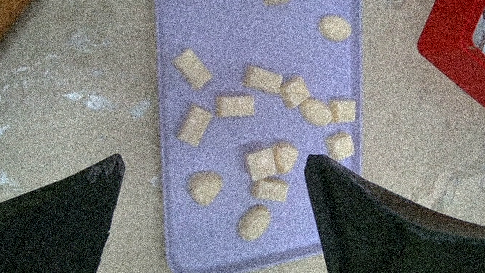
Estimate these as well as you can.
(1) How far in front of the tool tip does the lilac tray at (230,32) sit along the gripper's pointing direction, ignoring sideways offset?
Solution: about 176 mm
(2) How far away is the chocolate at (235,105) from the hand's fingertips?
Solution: about 149 mm
